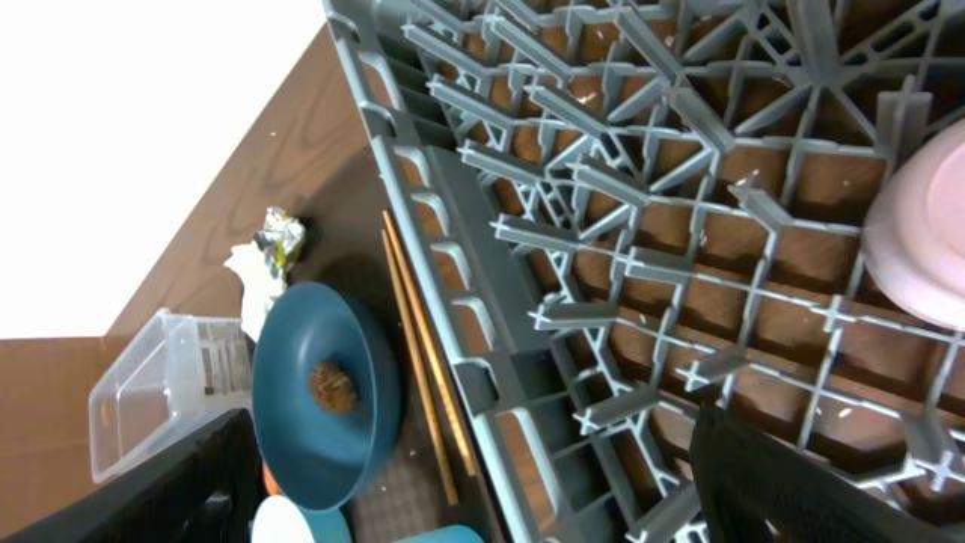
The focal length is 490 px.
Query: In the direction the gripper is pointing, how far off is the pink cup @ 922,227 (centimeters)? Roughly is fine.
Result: Around 6 centimeters.
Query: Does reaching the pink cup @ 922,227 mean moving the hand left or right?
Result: Right.
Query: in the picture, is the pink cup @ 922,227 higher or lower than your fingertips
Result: Higher.
